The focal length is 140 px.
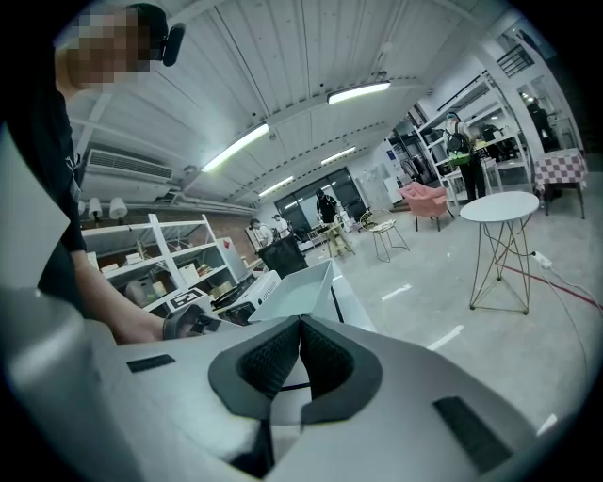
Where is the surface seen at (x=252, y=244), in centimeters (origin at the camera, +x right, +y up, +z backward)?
(-173.9, 4.0, -479.4)

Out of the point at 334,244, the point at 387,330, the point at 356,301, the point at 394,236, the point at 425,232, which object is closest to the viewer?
the point at 356,301

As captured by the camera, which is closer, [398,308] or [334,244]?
[398,308]

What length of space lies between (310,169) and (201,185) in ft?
11.05

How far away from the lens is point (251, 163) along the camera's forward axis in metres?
2.93

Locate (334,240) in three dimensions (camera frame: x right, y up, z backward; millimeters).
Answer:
(717, 107, -3077)

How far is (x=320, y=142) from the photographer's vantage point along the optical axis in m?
3.38

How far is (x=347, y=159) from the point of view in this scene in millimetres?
4564

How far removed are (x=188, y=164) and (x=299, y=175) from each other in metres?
3.39

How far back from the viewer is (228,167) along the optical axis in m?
2.62

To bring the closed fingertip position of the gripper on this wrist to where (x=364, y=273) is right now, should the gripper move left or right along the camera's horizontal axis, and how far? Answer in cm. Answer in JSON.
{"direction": "right", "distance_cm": 91.3}

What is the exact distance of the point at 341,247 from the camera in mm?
2993

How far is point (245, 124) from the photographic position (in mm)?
1776

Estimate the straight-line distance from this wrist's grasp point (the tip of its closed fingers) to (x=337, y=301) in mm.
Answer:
246

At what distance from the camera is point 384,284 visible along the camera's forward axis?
149.4 cm

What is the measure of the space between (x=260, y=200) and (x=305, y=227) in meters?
1.81

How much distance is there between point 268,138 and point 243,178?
136.5 cm

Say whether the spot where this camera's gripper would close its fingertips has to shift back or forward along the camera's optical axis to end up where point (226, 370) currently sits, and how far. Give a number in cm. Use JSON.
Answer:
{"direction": "back", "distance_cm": 5.1}

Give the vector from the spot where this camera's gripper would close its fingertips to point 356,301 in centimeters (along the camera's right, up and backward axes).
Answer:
(12.5, -6.9, -18.0)

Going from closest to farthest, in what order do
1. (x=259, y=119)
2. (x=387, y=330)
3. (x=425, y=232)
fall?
(x=387, y=330) < (x=259, y=119) < (x=425, y=232)

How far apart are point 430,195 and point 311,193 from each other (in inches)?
136.49

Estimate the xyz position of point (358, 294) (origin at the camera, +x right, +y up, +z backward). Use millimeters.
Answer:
(672, -583, -1593)

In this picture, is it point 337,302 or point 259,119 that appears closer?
point 337,302

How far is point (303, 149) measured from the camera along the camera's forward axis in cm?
340.0

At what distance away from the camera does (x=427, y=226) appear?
2178mm

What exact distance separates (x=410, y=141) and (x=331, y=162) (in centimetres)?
410.4

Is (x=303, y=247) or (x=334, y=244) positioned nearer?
(x=334, y=244)
